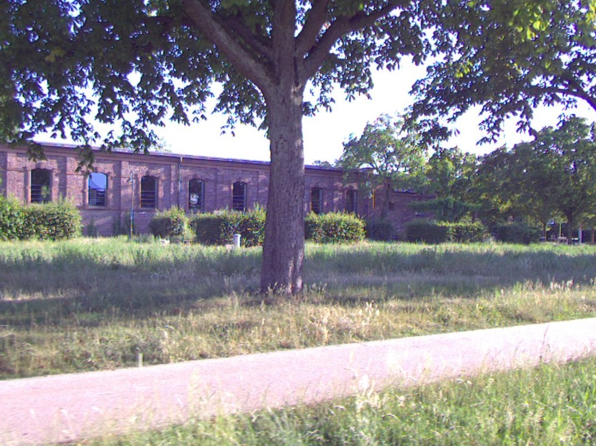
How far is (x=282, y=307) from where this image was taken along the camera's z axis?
852 centimetres

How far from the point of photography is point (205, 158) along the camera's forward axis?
49930 millimetres

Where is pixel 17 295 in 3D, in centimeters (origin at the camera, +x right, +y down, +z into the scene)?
(-441, 110, 891)

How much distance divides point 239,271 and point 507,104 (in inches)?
293

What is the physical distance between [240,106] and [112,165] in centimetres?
3469

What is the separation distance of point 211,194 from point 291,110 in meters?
42.1

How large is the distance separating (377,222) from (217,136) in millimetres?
39147

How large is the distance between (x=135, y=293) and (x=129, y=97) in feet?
10.1

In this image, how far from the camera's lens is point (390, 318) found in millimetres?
8455

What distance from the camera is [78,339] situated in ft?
21.4

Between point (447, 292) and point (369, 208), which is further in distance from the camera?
point (369, 208)

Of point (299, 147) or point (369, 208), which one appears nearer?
point (299, 147)

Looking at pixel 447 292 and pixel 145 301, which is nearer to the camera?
pixel 145 301

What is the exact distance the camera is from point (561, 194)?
55786 mm

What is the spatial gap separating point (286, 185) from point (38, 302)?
13.4 feet

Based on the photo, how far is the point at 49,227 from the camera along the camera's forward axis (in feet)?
95.7

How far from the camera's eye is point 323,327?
774cm

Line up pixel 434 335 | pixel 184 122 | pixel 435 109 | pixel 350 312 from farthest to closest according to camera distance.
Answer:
pixel 435 109
pixel 184 122
pixel 350 312
pixel 434 335

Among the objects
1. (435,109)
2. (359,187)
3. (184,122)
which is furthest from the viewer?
(359,187)

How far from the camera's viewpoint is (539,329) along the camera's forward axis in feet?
28.6

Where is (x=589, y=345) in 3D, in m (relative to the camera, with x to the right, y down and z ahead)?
(3.63, 1.49, 7.75)

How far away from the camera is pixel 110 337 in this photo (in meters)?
6.55

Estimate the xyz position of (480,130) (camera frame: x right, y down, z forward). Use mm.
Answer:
(4475, -2207, 15079)
